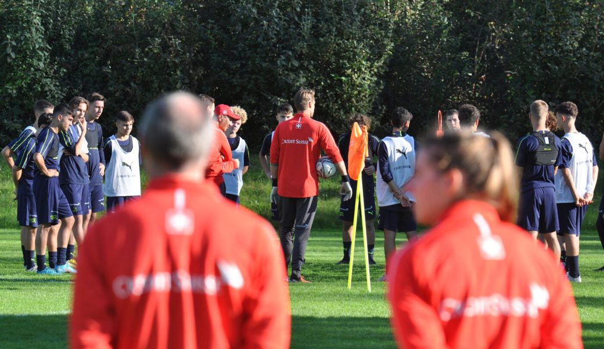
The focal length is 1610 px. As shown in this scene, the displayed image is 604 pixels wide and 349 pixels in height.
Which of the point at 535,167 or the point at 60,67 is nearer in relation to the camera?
the point at 535,167

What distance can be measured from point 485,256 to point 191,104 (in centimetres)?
103

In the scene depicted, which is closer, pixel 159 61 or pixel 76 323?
pixel 76 323

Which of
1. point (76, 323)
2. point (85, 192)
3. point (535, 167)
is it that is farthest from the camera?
point (85, 192)

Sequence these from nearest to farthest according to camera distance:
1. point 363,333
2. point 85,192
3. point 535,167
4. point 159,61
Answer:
point 363,333 < point 535,167 < point 85,192 < point 159,61

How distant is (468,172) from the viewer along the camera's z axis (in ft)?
16.7

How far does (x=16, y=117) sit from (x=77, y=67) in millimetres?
3044

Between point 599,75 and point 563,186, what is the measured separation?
95.6 feet

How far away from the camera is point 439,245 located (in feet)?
16.2

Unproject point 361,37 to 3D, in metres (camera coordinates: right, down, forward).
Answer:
(1.91, -4.39, 51.62)

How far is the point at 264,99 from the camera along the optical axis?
51562 millimetres

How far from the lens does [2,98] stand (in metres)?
52.2

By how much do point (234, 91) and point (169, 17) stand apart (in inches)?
137

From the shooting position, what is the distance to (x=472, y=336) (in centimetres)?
493

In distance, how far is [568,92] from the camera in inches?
2021

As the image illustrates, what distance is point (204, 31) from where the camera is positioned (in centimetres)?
5178

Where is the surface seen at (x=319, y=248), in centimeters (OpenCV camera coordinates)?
(34, 141, 3072)

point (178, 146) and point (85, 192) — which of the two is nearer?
point (178, 146)

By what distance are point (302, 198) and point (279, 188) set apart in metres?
0.34

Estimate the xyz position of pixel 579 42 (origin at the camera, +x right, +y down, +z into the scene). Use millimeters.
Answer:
(8898, -4212, 51500)

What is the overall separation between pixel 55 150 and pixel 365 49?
30442 millimetres

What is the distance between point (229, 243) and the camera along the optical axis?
16.0 feet

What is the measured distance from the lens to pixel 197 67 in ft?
172
